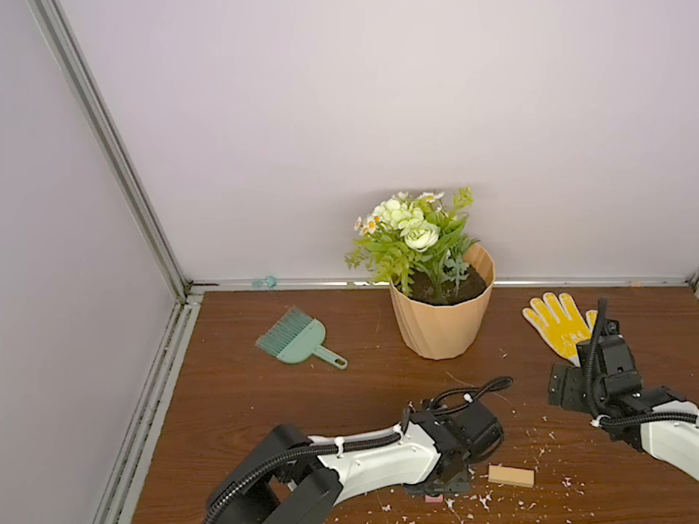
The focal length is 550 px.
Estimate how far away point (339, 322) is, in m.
1.170
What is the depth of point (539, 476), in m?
0.939
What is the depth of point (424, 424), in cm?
68.5
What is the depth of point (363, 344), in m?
1.134
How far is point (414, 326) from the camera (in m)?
1.013
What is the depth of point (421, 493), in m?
0.831
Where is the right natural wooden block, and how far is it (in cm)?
(516, 476), 93.2 cm
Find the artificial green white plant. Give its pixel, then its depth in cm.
(427, 251), 87.6 cm
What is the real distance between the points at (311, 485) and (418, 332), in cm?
55.6
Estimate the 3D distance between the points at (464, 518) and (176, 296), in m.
0.823
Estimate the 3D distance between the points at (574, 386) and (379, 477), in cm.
38.4
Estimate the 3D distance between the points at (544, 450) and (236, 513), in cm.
61.3
